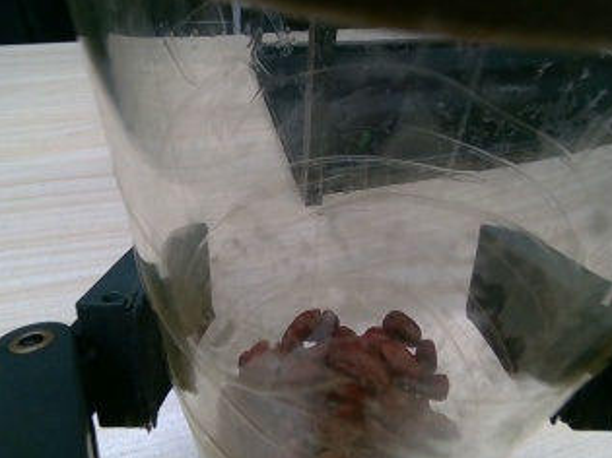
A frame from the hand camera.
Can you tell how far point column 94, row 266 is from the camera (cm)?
19.3 cm.
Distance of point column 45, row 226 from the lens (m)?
0.210 m.
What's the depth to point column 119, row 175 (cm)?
23.4 cm.
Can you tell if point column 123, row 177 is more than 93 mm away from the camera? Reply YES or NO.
YES.
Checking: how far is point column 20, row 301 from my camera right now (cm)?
17.6 cm.
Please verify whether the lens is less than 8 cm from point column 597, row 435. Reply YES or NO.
NO.
